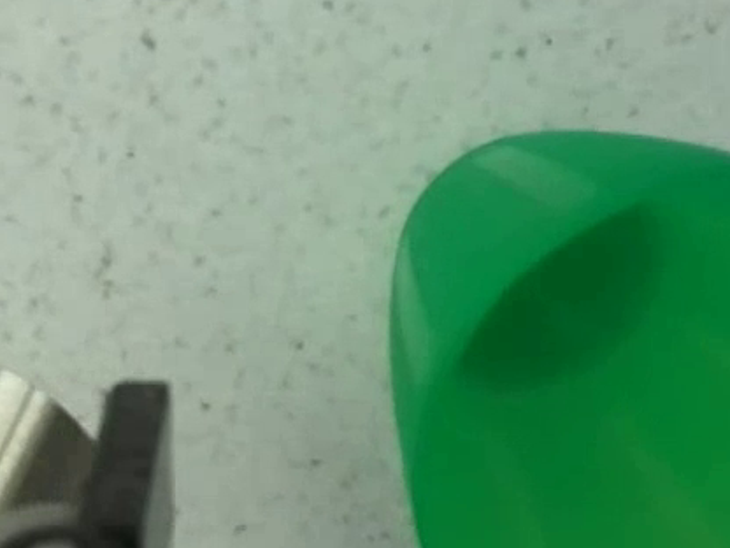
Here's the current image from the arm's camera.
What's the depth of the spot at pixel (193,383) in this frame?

In this image, the depth of the spot at pixel (193,383) is roughly 24.3 cm.

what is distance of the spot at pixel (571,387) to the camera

The depth of the spot at pixel (571,387) is 24.0 cm.

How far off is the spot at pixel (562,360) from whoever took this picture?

The range from the camera to the spot at pixel (562,360) is 24.4 cm.

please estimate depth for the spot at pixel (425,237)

The spot at pixel (425,237) sits 21.5 cm from the camera.

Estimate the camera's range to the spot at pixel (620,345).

From the viewpoint of this photo, the spot at pixel (620,345) is 24.3 cm away.

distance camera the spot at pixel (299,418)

The range from the camera to the spot at pixel (299,418) is 24.9 cm.

